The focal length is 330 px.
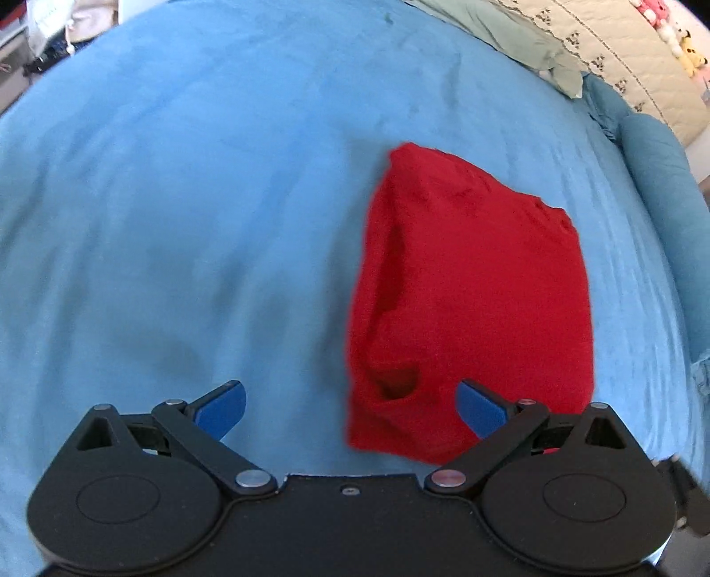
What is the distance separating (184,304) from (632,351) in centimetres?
50.2

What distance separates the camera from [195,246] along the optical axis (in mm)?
180

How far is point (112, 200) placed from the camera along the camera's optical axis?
0.163m

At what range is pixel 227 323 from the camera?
0.563 ft

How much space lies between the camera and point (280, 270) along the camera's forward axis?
19.5 centimetres

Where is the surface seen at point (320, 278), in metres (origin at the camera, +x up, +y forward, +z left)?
(0.017, 0.204, 0.021)

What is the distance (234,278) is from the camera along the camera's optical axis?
182mm

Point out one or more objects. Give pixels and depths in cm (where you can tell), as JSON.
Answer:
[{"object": "teal bolster", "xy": [657, 178]}, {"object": "folded red knit garment", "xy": [475, 293]}, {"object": "light blue sheet", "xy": [200, 187], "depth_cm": 19.4}]

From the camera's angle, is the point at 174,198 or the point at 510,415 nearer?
the point at 510,415

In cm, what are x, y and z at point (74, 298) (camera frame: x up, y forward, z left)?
(0.3, 13.7, 15.9)

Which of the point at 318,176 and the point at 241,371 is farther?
the point at 318,176

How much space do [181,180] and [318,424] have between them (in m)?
0.179

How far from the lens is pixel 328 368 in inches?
7.28

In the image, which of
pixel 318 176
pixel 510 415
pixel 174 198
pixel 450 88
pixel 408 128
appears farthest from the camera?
pixel 450 88

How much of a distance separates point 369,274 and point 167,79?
0.854ft

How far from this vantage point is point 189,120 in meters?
0.209

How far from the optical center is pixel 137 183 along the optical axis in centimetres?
17.5

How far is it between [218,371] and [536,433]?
14.8 centimetres
